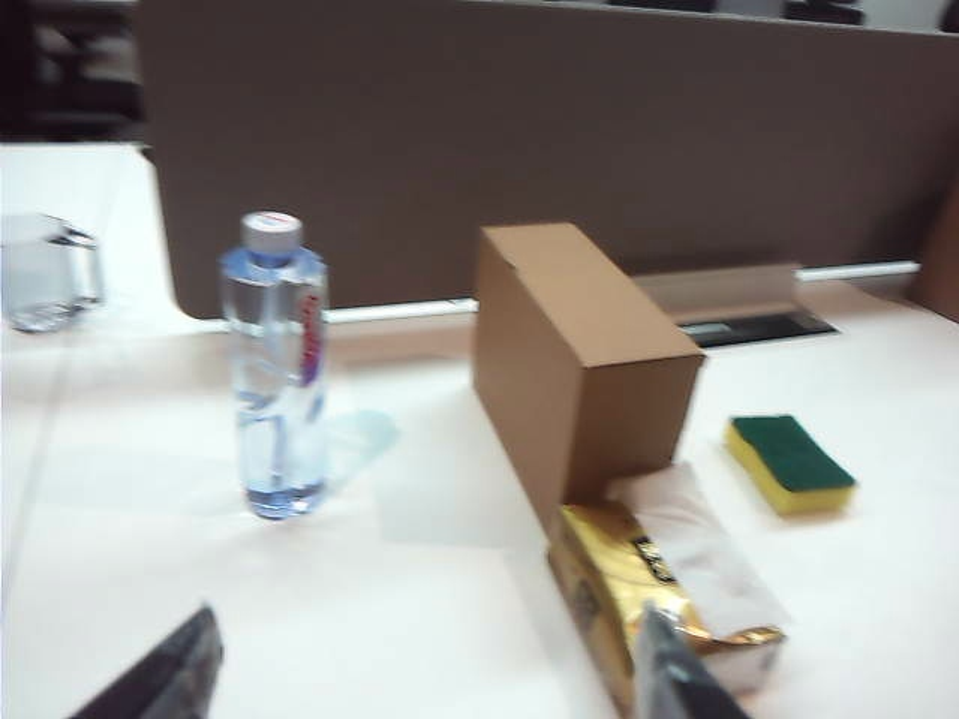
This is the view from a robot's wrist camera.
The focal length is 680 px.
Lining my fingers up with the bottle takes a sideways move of 138 mm to the left.
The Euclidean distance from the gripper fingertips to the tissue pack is 366 mm.
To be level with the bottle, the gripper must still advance 333 mm.
